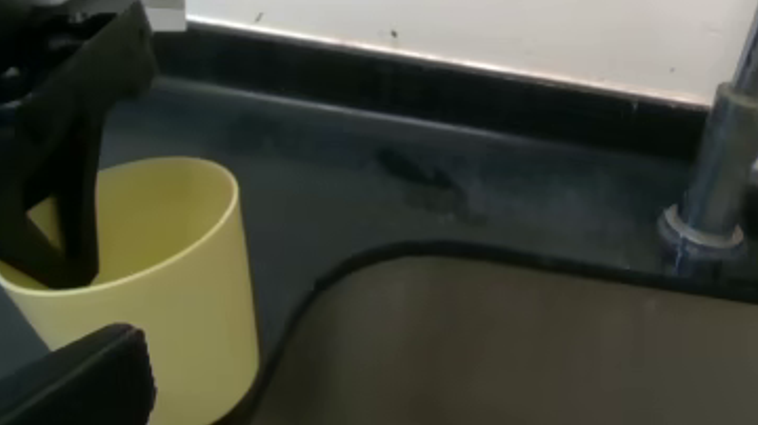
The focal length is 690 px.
Operator: What's the remaining forward stroke to the cup at <150, 287>?
Robot: 0.089 meters
Operator: Where's the cup at <150, 287> relative to the claw, left or right?
Robot: left
